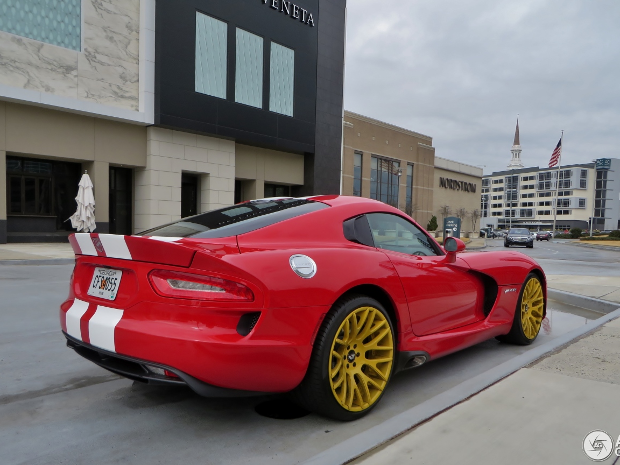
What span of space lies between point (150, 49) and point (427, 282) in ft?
64.4

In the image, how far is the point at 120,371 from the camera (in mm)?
2548

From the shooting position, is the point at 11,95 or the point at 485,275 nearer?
the point at 485,275

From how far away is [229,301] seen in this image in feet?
7.71

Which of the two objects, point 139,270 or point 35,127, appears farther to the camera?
point 35,127

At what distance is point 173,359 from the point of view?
2320mm

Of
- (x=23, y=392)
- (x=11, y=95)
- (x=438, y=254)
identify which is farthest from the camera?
(x=11, y=95)

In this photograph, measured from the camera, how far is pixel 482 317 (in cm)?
410

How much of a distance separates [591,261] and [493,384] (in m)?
16.7

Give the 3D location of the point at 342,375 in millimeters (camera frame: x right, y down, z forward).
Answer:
(191, 837, 2747)

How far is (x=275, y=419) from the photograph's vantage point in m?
2.86

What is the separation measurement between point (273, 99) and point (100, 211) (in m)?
10.4

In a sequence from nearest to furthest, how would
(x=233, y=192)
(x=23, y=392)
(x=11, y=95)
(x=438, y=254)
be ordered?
(x=23, y=392)
(x=438, y=254)
(x=11, y=95)
(x=233, y=192)

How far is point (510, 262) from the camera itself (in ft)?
14.4

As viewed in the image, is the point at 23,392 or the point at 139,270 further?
the point at 23,392

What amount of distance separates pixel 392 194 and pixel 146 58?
3429 cm

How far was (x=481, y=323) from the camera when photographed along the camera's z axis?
402cm

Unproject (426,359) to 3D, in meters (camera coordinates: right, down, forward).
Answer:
(0.84, 0.91, 3.36)

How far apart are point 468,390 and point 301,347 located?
131 cm

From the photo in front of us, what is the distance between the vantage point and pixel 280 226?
2.83 meters

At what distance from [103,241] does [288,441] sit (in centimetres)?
155

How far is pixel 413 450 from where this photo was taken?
2308 mm

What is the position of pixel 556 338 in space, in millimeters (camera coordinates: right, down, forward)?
(2440, 1048, 4609)
